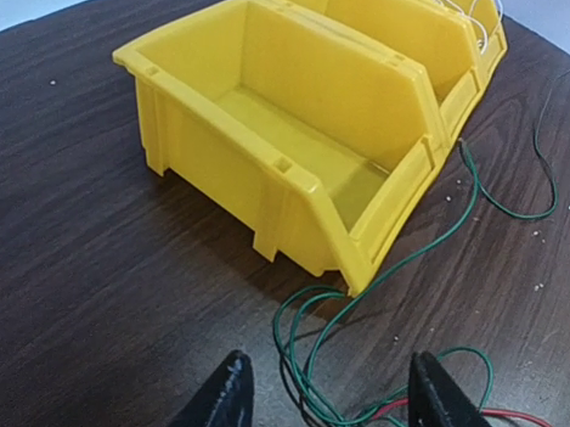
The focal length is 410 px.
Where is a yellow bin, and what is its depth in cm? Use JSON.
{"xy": [304, 125], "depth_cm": 30.5}
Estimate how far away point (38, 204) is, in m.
0.211
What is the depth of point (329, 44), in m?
0.258
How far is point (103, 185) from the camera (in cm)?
23.4
